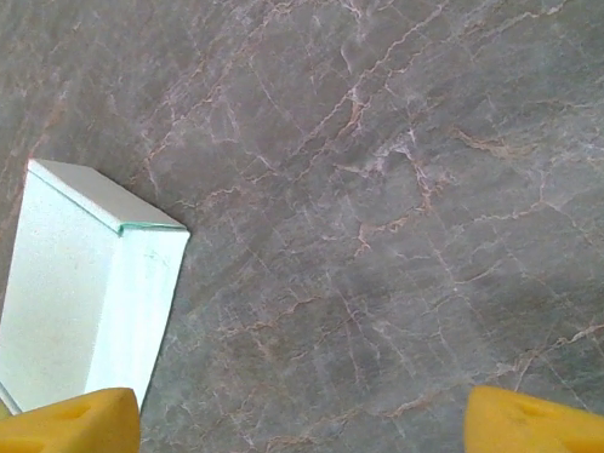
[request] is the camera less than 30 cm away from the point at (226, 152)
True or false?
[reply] true
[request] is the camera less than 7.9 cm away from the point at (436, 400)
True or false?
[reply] false
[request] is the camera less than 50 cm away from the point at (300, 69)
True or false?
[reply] true
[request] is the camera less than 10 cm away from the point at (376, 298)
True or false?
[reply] false
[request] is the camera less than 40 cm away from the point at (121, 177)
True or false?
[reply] true
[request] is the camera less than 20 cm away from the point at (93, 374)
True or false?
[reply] false
